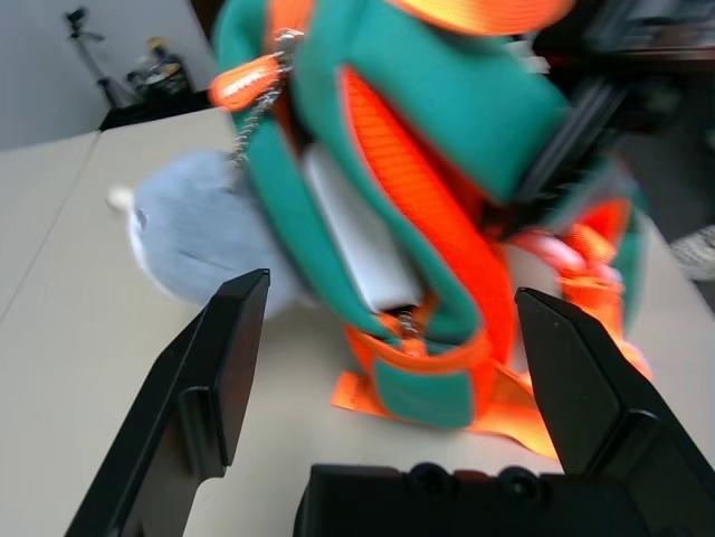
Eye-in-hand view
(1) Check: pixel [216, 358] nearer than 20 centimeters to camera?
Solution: yep
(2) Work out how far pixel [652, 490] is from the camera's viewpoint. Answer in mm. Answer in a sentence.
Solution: The distance from the camera to pixel [652, 490] is 73 millimeters.
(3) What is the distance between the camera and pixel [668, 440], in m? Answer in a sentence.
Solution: Measured from the camera, pixel [668, 440] is 0.071 meters away.
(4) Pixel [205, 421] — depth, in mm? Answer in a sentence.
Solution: Pixel [205, 421] sits 81 millimeters from the camera.
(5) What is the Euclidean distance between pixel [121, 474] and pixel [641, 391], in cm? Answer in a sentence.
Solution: Pixel [641, 391] lies at a distance from pixel [121, 474] of about 8.7 centimeters.
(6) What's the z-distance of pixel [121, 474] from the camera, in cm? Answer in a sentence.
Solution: The distance between the lens and pixel [121, 474] is 6.2 centimeters.
